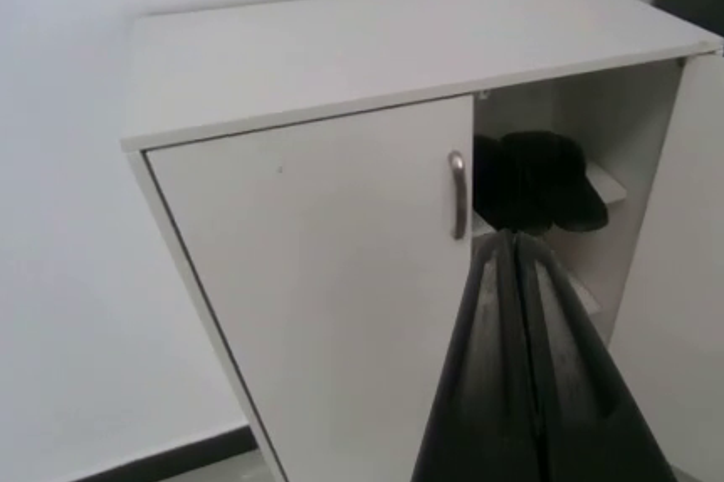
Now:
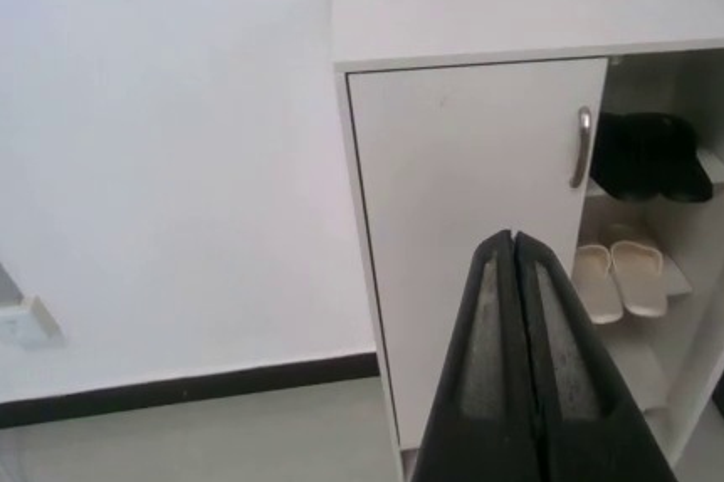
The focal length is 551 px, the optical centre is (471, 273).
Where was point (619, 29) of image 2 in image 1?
[480, 58]
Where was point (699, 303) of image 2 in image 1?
[607, 319]
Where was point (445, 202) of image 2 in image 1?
[307, 276]
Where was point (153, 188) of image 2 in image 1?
out of view
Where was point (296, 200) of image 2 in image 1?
[146, 270]
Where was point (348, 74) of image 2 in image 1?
[146, 151]
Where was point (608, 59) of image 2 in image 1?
[474, 95]
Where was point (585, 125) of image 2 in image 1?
[459, 167]
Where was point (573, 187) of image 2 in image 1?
[457, 238]
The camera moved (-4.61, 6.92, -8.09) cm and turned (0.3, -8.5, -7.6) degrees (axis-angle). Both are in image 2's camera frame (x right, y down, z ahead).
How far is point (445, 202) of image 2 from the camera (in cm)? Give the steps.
In image 1: (307, 276)
Lens distortion: small
Corrected for the turn = (307, 276) rotated by (-0.3, 8.5, 7.6) degrees = (393, 263)
Parallax in y = 263 - 202 = 61 px
Pixels from centre = 263 - 273 = -10 px
Depth = (focal length × move down - pixels from centre × move ahead) / parallax = (551 × 6.92 - (-10) × (-8.09)) / 61 = (3812.92 - 80.9) / 61 = 3732.02 / 61 = 61.2 cm
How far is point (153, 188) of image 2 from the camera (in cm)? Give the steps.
In image 1: out of view, so can't triangulate
Depth ≈ 85.4 cm
